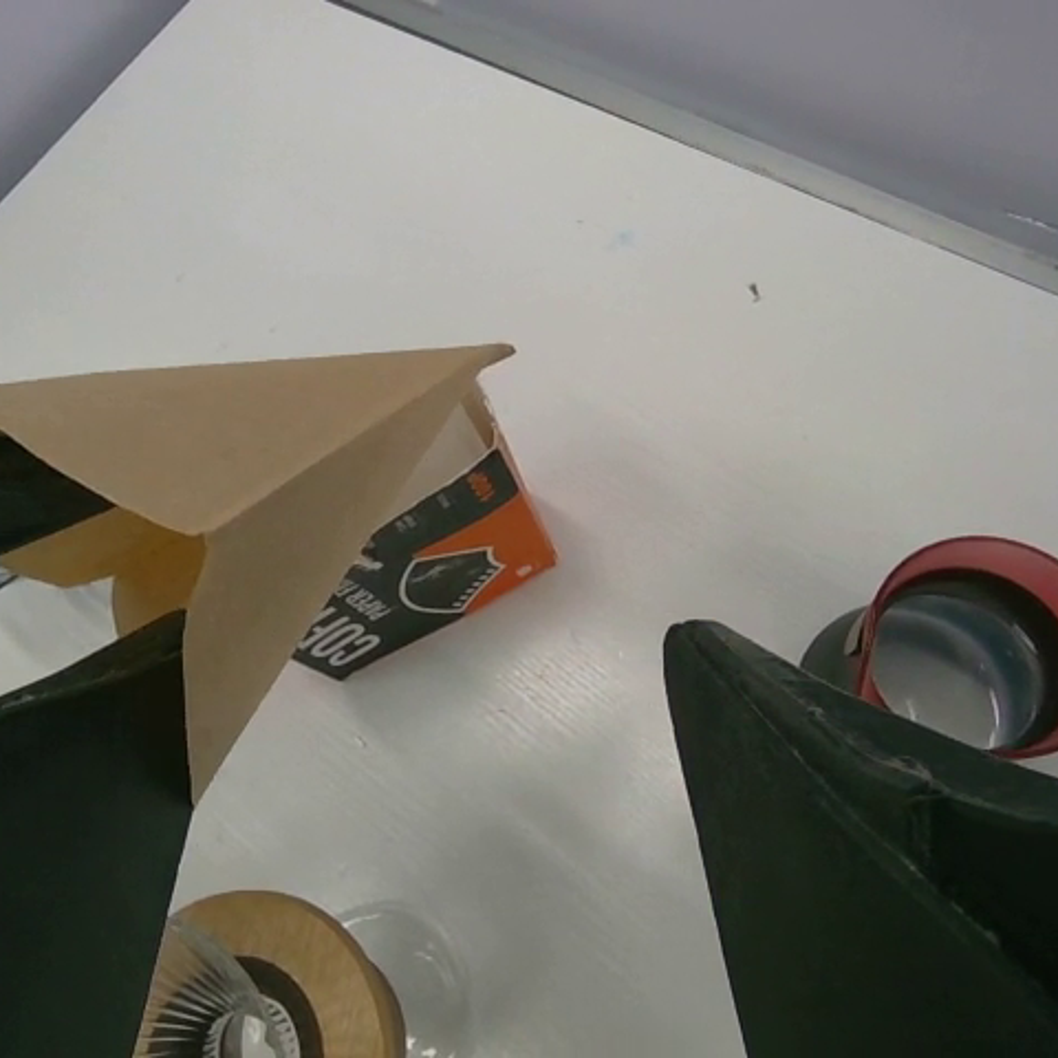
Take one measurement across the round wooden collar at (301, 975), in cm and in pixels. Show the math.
True size ≈ 3.1 cm
Edges: (273, 1000), (348, 936)
Apparent size = √((348 - 273)² + (1000 - 936)²) = 99 px
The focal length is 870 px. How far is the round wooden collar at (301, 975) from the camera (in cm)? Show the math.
Distance from the camera = focal length × true size / apparent size = 870 × 3.1 / 99 = 27.2 cm
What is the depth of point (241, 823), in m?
0.444
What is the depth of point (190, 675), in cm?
13.1
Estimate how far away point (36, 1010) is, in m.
0.086
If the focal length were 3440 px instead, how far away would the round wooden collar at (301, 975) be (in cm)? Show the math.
Distance from the camera = focal length × true size / apparent size = 3440 × 3.1 / 99 = 107.7 cm
